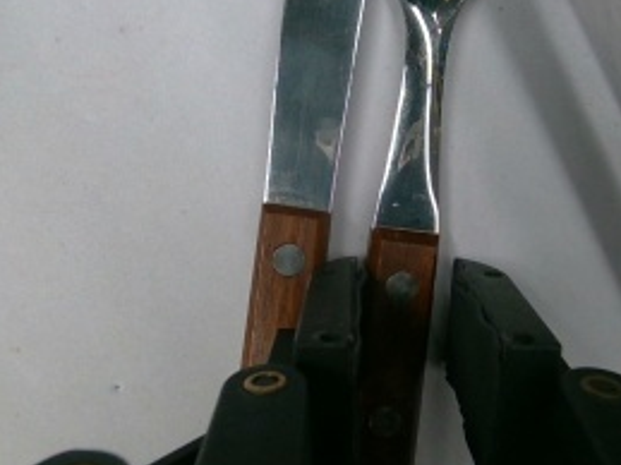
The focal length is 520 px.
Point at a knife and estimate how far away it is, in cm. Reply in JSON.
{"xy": [284, 236], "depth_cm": 9.6}
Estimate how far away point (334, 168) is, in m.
0.099
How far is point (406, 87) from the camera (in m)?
0.100
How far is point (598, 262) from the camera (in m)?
0.107
